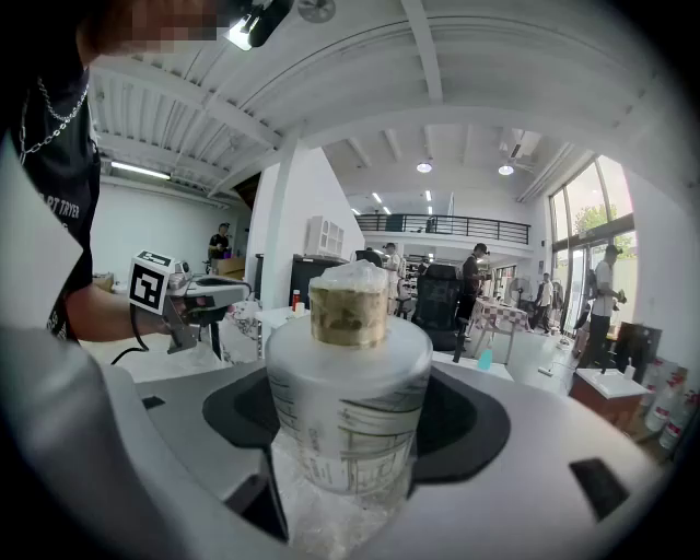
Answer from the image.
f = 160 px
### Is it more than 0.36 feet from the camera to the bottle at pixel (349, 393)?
No.

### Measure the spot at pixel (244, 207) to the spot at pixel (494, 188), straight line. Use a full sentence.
Measured in 3D, the distance from the spot at pixel (244, 207) to the spot at pixel (494, 188) is 29.1 feet.

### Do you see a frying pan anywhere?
No.

